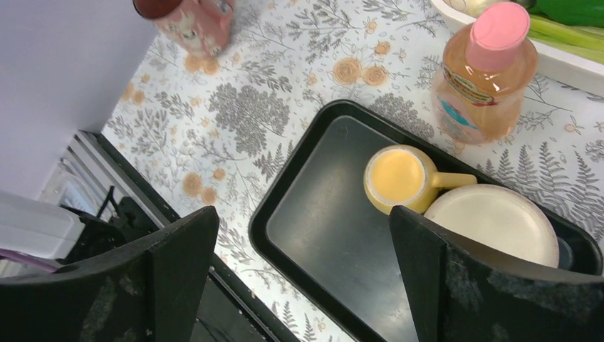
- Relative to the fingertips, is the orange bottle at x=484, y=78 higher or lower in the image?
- The orange bottle at x=484, y=78 is higher in the image.
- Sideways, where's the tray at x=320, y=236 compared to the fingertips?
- 22 mm to the right or so.
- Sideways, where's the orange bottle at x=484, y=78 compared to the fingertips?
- 124 mm to the right or so.
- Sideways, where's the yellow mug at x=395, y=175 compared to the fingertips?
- 86 mm to the right or so.
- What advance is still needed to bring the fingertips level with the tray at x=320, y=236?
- The tray at x=320, y=236: 121 mm.
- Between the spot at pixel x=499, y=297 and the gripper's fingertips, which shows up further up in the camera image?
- The gripper's fingertips are further up in the camera image.
